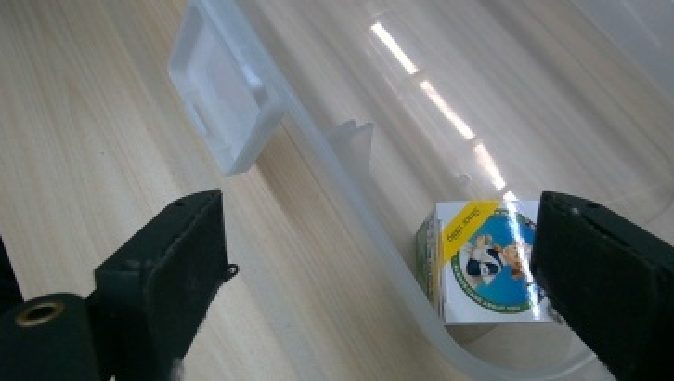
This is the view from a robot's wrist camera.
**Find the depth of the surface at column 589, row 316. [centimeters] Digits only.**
7.8

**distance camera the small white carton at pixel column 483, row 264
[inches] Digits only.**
5.8

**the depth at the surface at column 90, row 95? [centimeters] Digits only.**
25.5

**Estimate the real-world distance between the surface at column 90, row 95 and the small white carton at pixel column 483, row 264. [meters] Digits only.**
0.252

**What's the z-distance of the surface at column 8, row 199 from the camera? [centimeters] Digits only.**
23.5

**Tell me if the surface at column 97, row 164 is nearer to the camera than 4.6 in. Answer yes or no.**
No

